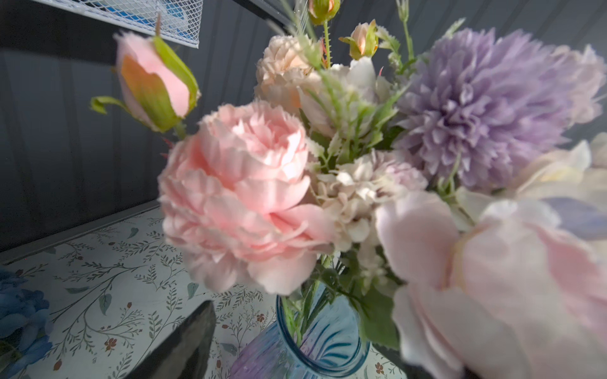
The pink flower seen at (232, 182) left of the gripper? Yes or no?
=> Yes.
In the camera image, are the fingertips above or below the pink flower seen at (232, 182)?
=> Below.
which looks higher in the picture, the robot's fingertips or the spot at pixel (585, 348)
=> The robot's fingertips.
